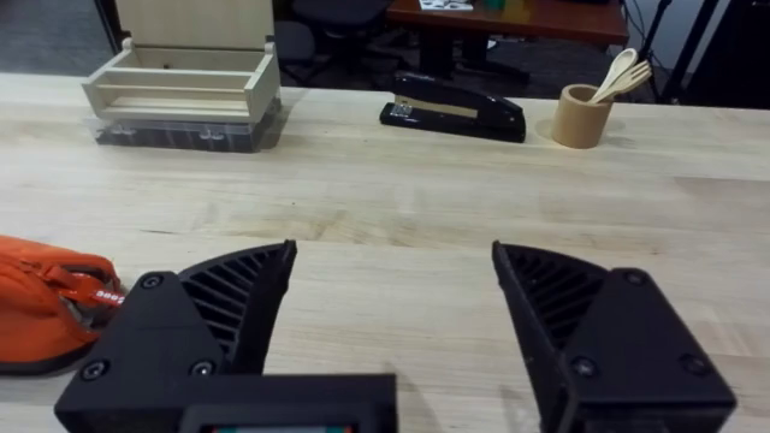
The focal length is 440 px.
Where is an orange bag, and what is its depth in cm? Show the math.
Location: (63, 295)
Endpoints: (61, 248), (61, 367)
Span in pixels = 367 - 248 = 119 px
Real span: about 8.0 cm
Distance from the camera = focal length * real span / span in pixels = 440 * 8.0 / 119 = 29.6 cm
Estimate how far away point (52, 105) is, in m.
0.597
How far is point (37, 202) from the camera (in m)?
0.442
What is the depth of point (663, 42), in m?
2.482
